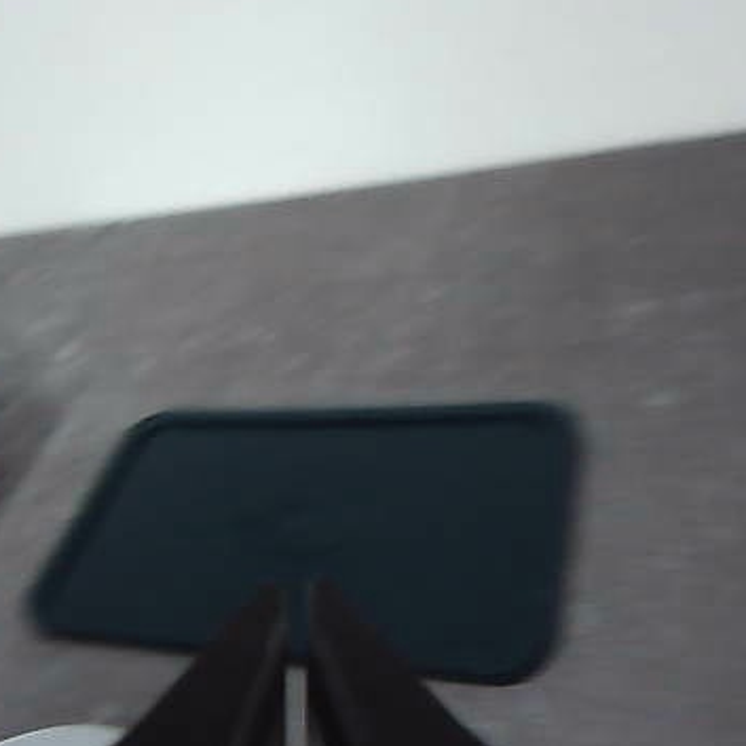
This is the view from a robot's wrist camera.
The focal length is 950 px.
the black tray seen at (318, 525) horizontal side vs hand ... Right.
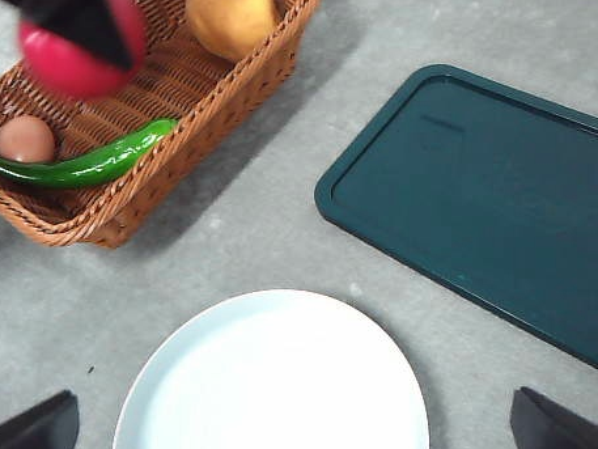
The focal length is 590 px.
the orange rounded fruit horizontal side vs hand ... Left.
